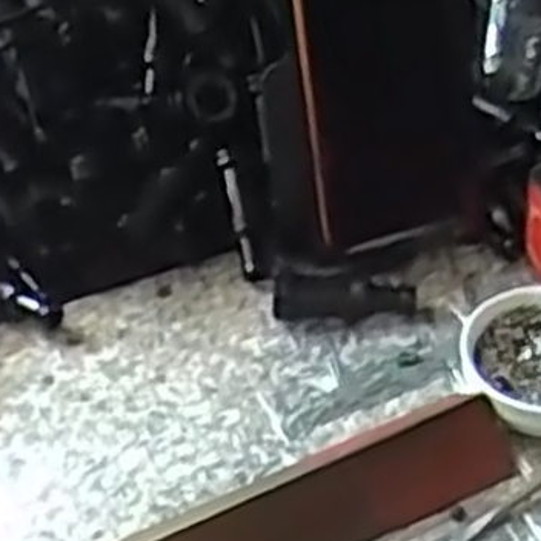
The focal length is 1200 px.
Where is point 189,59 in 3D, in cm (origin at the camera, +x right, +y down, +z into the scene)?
(-4.0, -10.7, 61.9)

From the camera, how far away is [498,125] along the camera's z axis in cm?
58.9

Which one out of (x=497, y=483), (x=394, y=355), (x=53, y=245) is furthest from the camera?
(x=53, y=245)

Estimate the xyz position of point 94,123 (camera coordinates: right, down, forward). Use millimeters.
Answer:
(-88, -73, 616)

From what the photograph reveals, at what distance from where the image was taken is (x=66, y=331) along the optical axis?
0.572 metres

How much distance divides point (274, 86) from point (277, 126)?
0.064 feet

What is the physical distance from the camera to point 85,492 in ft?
1.647

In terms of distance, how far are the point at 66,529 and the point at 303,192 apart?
18.5 cm

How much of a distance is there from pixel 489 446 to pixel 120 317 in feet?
0.633

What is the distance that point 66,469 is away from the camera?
512 millimetres

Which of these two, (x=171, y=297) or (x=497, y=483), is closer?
(x=497, y=483)

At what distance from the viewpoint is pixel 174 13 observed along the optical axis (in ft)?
1.957

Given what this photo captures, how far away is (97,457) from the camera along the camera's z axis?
0.514 metres

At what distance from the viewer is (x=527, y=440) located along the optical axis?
493 mm

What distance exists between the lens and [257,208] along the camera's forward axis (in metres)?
0.590

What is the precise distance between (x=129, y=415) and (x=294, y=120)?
15.1 cm

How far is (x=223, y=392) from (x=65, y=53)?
0.195 meters

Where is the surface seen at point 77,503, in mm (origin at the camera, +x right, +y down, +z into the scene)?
(-79, 96, 498)

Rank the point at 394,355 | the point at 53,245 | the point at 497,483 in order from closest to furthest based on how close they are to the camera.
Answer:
the point at 497,483
the point at 394,355
the point at 53,245

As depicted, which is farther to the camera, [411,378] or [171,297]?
[171,297]

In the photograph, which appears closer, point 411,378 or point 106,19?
point 411,378

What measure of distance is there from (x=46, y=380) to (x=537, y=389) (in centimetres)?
21.9

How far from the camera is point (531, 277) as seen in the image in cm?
57.4
